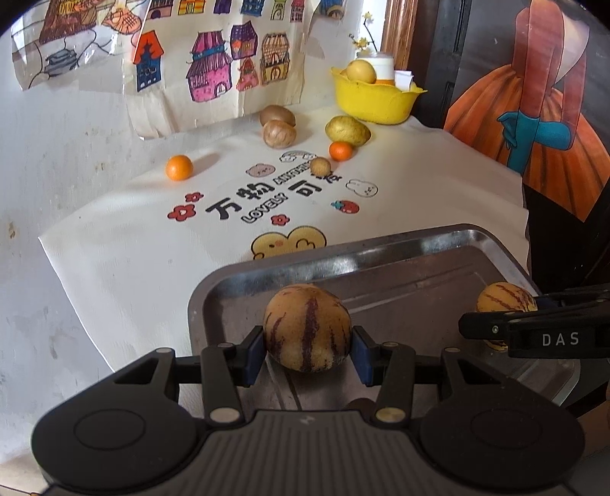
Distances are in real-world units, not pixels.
* **point <440, 259> ↔ point <451, 298> distance:** 1.8 in.
* **point <265, 45> → point <528, 191> length:** 34.2 in.
* **point <422, 182> camera depth:** 15.1 in.
